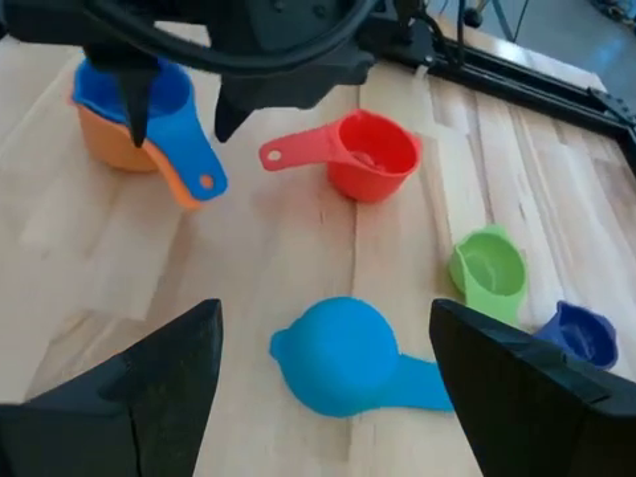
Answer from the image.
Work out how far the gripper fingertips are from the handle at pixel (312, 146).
Approximately 9.9 inches.
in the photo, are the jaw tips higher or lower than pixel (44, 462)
Higher.
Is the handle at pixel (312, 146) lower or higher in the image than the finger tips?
Higher.
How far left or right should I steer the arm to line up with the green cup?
Right by 6.0 inches.
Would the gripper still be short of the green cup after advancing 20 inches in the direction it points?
No.
